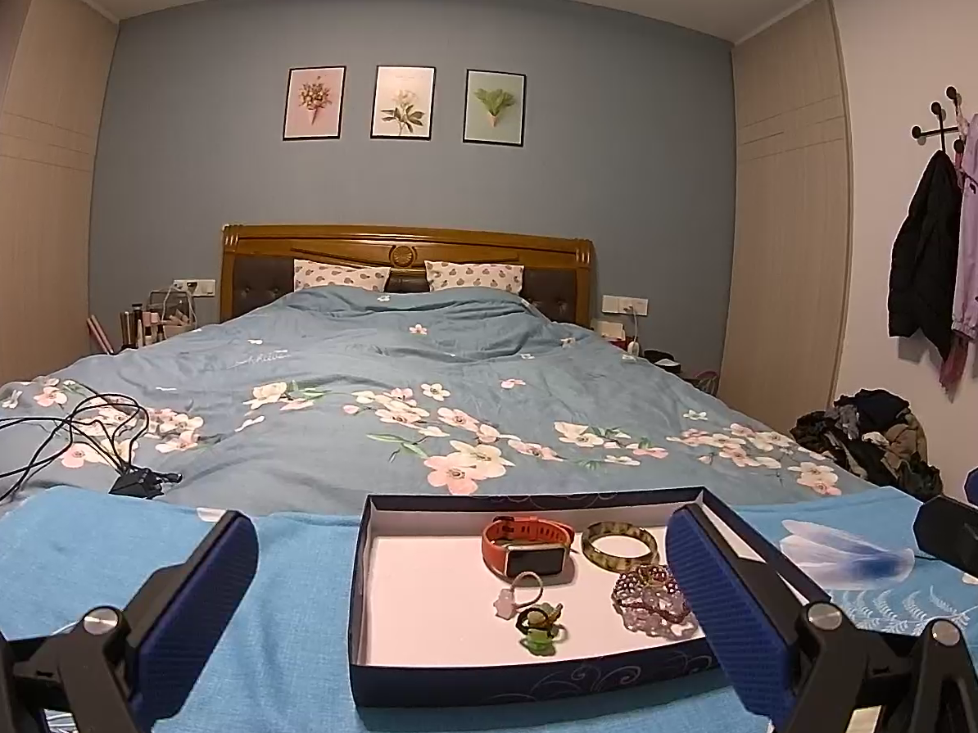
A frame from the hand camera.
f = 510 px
Input: Hey, which is nearer the camera, the wooden headboard or the red smartwatch?
Output: red smartwatch
Input: check: width of the red smartwatch < 0.03 m?
Output: no
